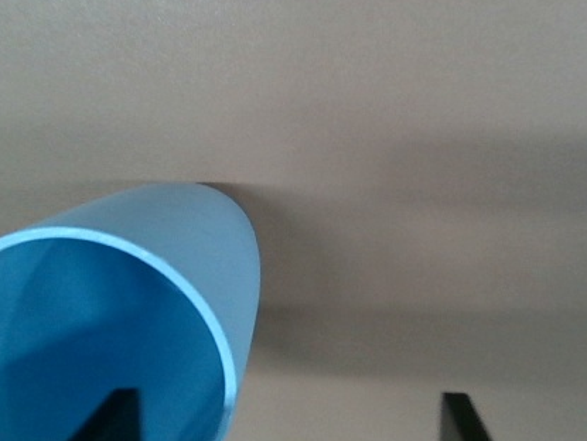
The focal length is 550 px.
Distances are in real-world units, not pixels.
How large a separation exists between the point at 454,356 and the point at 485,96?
0.377ft

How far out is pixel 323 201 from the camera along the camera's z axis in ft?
0.752

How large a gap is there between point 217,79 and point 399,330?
0.132 metres

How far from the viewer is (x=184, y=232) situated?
15.7cm

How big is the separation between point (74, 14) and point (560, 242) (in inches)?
8.59

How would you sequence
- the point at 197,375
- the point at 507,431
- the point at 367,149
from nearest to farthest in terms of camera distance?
the point at 197,375, the point at 367,149, the point at 507,431

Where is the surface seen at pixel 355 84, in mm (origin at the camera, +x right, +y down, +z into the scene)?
(25, -54, 214)

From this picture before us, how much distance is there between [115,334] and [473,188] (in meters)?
0.153

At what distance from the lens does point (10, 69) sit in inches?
8.96

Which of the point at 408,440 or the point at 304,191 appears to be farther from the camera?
the point at 408,440

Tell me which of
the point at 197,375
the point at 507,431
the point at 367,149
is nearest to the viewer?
the point at 197,375

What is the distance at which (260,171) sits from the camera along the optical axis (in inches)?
8.99

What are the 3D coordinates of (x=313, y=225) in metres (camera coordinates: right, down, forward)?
(0.009, 0.002, 0.233)

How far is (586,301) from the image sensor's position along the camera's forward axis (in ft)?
0.751

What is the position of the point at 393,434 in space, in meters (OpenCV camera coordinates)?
(0.048, 0.101, 0.257)

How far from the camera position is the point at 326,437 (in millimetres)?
261

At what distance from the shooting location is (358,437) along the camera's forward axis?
10.21 inches

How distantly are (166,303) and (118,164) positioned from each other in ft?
0.204

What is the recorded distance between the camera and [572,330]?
0.765ft

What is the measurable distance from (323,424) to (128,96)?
17.1cm

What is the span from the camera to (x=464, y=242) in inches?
8.95

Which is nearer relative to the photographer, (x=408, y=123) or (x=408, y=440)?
(x=408, y=123)

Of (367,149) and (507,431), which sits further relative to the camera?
(507,431)
